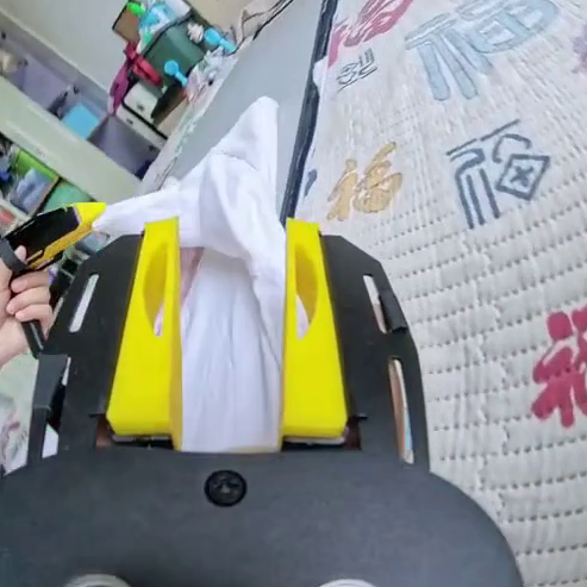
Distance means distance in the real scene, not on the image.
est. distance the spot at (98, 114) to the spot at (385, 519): 473.8 centimeters
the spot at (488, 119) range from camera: 27.5 centimeters
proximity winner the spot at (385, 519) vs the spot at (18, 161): The spot at (385, 519)
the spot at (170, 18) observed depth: 205.4 centimeters
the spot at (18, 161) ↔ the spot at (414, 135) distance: 417.0 centimeters
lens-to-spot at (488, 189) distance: 25.1 centimeters
